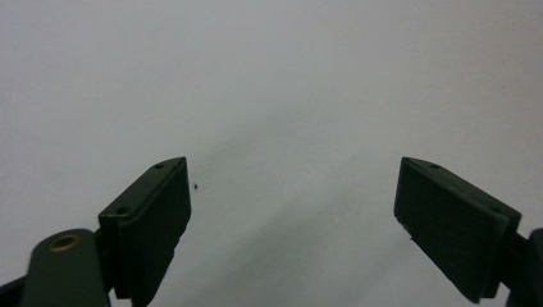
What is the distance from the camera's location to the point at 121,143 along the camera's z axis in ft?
0.557

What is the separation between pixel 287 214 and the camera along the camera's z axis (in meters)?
0.148

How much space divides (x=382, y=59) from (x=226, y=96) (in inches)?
4.39

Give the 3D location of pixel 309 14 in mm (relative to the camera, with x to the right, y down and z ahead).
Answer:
(30, -112, 222)

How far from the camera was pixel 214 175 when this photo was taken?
0.519 feet

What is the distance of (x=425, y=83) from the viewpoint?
0.180 metres

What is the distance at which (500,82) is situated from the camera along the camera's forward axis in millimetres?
176

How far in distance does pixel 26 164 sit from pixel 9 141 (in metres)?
0.024

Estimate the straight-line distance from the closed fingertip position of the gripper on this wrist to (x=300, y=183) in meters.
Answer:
0.043

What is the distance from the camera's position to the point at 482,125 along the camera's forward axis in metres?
0.163

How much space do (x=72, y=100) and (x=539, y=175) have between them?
28.9cm

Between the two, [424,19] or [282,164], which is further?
[424,19]

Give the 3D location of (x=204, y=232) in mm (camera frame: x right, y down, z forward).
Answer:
(-35, 41, 145)

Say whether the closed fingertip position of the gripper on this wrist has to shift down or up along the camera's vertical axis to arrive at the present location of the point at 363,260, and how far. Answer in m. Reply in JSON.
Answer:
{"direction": "down", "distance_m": 0.046}

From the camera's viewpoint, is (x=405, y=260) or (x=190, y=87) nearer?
(x=405, y=260)

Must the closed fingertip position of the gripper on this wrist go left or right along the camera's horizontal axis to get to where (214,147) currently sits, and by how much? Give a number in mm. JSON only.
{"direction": "left", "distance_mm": 44}

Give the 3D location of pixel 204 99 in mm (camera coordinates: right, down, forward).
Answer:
(-45, -36, 184)

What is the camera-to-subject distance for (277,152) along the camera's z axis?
0.535ft

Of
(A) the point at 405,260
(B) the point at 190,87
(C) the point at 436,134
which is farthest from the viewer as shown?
(B) the point at 190,87

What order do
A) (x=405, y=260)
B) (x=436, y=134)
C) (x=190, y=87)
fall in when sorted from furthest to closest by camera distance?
1. (x=190, y=87)
2. (x=436, y=134)
3. (x=405, y=260)

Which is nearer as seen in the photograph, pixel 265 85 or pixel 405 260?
pixel 405 260

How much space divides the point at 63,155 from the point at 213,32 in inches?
5.31

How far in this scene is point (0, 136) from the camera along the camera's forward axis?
0.177 m

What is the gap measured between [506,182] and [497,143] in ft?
0.074

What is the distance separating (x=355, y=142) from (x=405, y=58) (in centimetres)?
8.0

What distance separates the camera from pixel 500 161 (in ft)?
0.507

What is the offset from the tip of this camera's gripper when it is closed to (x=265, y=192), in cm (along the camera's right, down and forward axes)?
(-1.3, 1.4, 4.0)
